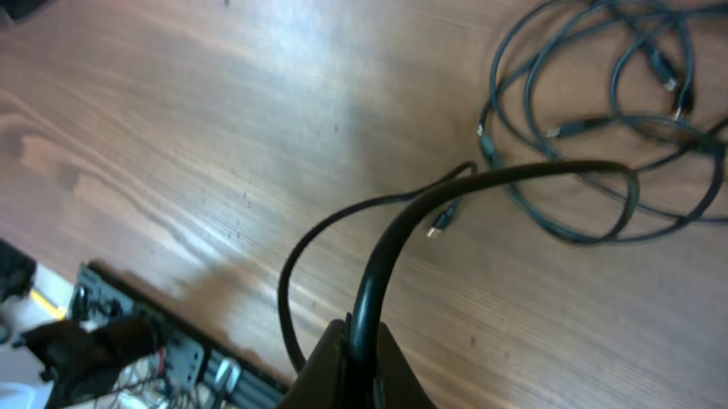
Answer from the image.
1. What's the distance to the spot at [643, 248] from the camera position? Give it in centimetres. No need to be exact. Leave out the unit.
33
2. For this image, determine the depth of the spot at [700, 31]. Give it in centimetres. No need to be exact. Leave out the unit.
30
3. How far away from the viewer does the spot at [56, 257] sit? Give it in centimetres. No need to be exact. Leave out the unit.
57
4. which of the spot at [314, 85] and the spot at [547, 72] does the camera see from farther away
spot at [314, 85]
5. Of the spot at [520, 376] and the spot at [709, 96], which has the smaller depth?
spot at [709, 96]
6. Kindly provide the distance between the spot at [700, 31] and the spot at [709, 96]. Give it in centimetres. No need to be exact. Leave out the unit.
5
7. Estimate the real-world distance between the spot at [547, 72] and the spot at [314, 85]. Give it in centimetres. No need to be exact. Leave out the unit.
24
